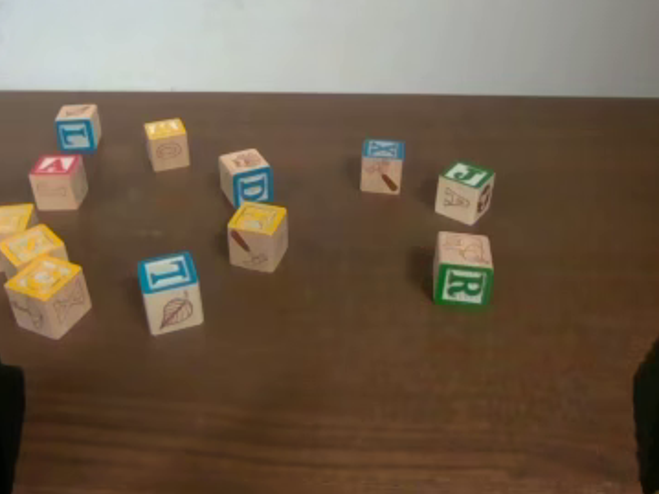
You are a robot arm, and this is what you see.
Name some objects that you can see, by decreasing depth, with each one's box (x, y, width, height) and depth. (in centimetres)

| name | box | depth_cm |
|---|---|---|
| wooden alphabet block | [55, 105, 46, 47] | 50.6 |
| wooden alphabet block | [145, 118, 46, 55] | 48.1 |
| wooden alphabet block | [360, 140, 46, 55] | 44.5 |
| wooden alphabet block | [29, 154, 59, 57] | 43.1 |
| wooden alphabet block | [218, 149, 56, 59] | 42.7 |
| wooden alphabet block | [435, 162, 59, 64] | 40.9 |
| wooden alphabet block | [228, 202, 60, 70] | 36.4 |
| wooden alphabet block | [433, 231, 61, 76] | 33.5 |
| wooden alphabet block | [138, 252, 66, 84] | 32.0 |
| wooden alphabet block | [4, 257, 88, 83] | 31.6 |

